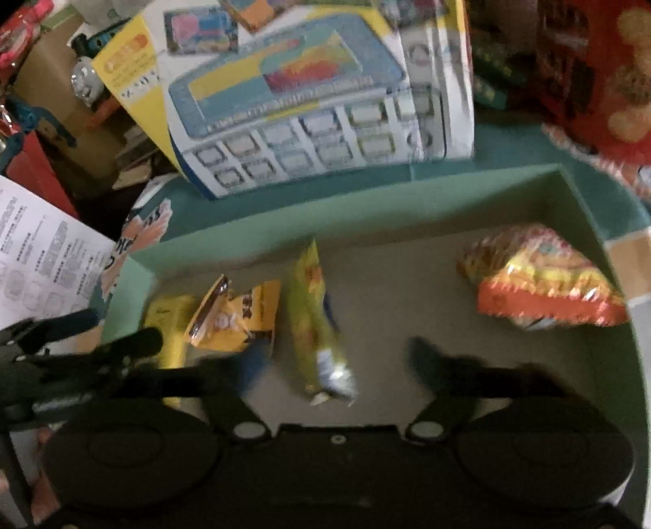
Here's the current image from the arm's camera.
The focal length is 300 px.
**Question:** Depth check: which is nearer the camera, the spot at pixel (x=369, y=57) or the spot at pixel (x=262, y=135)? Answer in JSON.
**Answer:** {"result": "spot at pixel (x=369, y=57)"}

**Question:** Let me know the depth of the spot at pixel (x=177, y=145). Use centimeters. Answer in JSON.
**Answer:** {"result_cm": 26.6}

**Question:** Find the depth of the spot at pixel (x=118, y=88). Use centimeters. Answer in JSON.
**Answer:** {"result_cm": 19.0}

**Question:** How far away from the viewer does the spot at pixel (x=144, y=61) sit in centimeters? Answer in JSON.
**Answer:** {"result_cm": 17.2}

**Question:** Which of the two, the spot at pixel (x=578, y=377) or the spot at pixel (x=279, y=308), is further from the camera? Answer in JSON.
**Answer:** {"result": "spot at pixel (x=279, y=308)"}

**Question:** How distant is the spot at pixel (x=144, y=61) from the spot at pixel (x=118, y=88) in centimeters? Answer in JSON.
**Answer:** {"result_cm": 4.6}

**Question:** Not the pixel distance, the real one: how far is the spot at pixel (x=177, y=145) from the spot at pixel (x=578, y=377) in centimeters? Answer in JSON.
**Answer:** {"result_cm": 39.6}

